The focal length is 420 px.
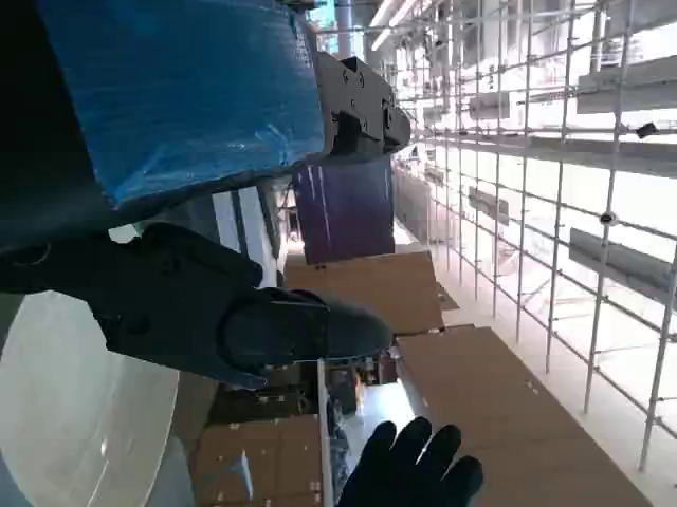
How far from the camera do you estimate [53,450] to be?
1.029ft

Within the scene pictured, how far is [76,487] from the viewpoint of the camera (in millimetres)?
338

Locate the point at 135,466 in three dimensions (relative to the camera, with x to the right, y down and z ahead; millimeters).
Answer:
(-190, 199, 389)

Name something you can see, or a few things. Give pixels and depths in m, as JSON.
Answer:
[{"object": "plate", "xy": [74, 424], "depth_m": 0.345}]

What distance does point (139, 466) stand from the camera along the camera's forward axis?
390 millimetres

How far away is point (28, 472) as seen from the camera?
286 millimetres

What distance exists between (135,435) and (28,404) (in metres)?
0.138

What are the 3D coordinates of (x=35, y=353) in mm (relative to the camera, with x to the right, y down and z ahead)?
(-226, 73, 307)

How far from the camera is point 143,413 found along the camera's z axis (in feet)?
1.400

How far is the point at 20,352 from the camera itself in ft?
0.956

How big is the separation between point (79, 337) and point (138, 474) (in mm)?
140

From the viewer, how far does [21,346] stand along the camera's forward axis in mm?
293

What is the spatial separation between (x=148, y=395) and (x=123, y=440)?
0.052 metres

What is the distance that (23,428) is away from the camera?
286mm
